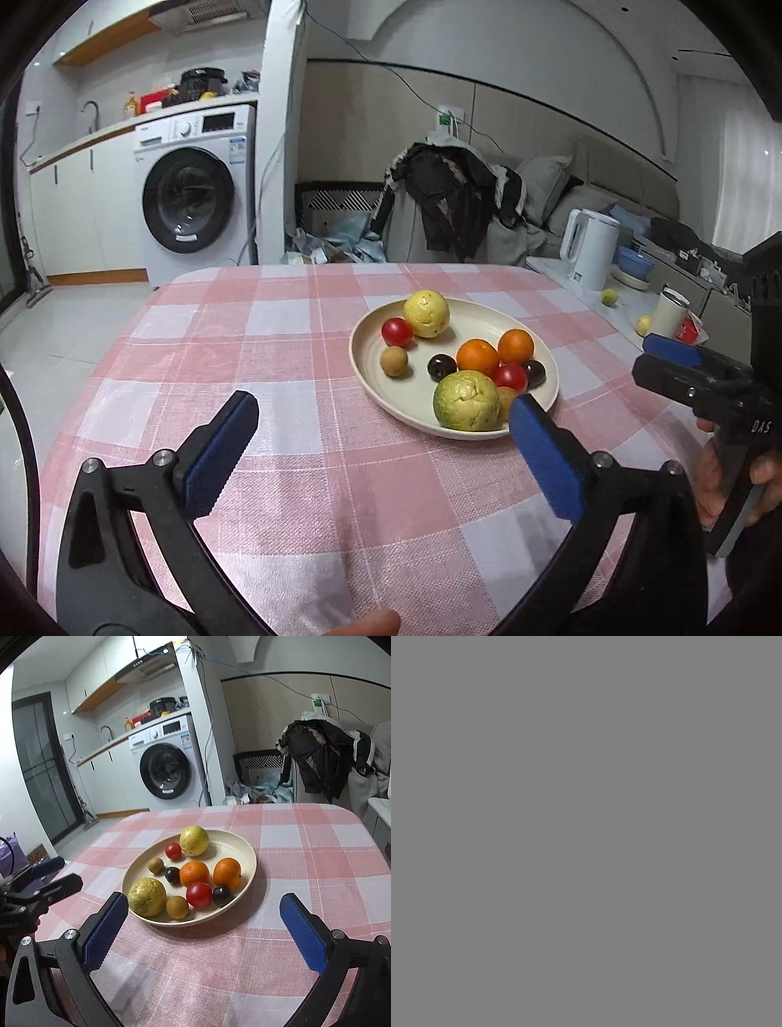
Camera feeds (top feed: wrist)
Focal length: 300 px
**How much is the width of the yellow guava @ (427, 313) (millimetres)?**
43 mm

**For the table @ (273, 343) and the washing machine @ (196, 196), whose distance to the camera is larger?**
the washing machine

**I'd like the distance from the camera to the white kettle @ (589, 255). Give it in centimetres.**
72.3 cm

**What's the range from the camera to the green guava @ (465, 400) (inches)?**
7.2 in

